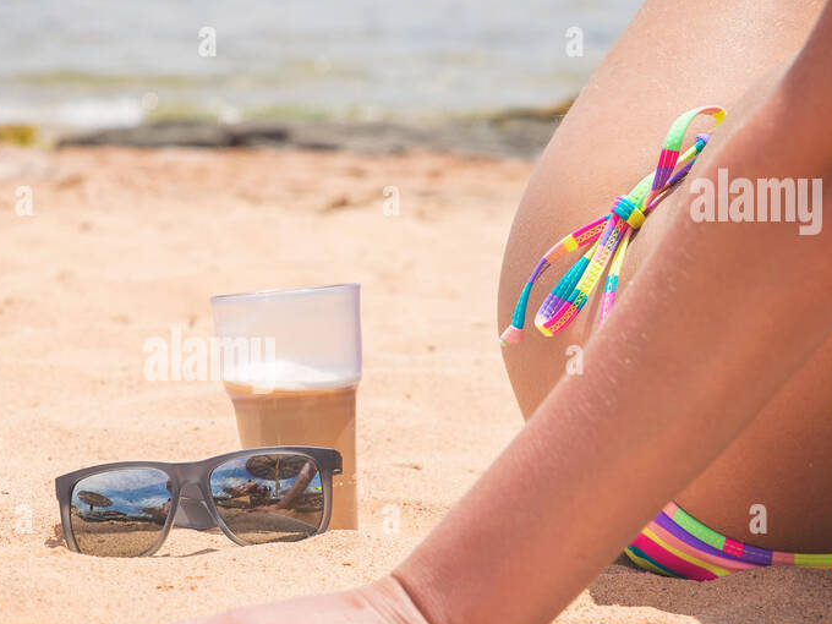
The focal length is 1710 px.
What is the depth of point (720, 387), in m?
0.63
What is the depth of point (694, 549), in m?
0.81
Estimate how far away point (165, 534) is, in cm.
87.0
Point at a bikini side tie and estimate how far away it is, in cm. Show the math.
Position in the image: (608, 239)
Opposite edges: (516, 344), (717, 108)
Span in the image = sqrt((717 - 516)**2 + (344 - 108)**2) = 310 px
True span ~ 14.7 cm
Depth = focal length * true span / span in the image = 1710 * 14.7 / 310 = 81.1 cm
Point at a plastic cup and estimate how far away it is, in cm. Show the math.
Position in the image: (295, 373)
Opposite edges: (267, 294), (352, 526)
Span in the image = sqrt((352 - 267)**2 + (526 - 294)**2) = 247 px
True span ~ 12.6 cm
Depth = focal length * true span / span in the image = 1710 * 12.6 / 247 = 87.2 cm
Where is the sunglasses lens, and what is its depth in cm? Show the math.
Position in the image: (271, 496)
Opposite edges: (209, 490), (324, 501)
Span in the image = sqrt((324 - 209)**2 + (501 - 490)**2) = 116 px
True span ~ 5.9 cm
Depth = focal length * true span / span in the image = 1710 * 5.9 / 116 = 87.0 cm
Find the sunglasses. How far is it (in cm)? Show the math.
Position in the image: (198, 498)
Opposite edges: (61, 514), (329, 485)
Span in the image = sqrt((329 - 61)**2 + (514 - 485)**2) = 270 px
True span ~ 13.7 cm
Depth = focal length * true span / span in the image = 1710 * 13.7 / 270 = 86.8 cm
